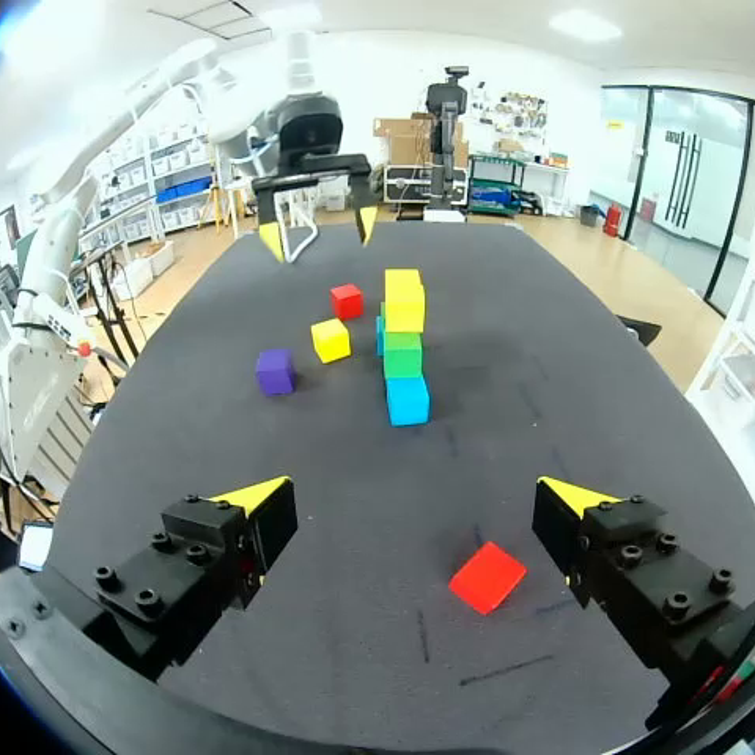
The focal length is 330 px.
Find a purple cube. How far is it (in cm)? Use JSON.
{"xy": [276, 368], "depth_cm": 27.2}
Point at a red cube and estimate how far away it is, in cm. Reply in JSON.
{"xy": [491, 573], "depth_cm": 15.3}
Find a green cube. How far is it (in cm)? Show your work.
Pixel: (401, 349)
Endpoints: (403, 334), (403, 378)
Size in pixels = 378 − 334 = 44 px
Physical size ≈ 3.6 cm
Depth = focal length × physical size / size in pixels = 330 × 3.6 / 44 = 27.0 cm
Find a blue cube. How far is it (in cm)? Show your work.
Pixel: (408, 397)
Endpoints: (406, 378), (410, 423)
Size in pixels = √((410 − 406)² + (423 − 378)²) = 45 px
Physical size ≈ 3.7 cm
Depth = focal length × physical size / size in pixels = 330 × 3.7 / 45 = 27.1 cm
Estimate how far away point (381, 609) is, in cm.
15.7
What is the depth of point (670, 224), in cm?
310.4
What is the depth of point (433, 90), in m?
2.009
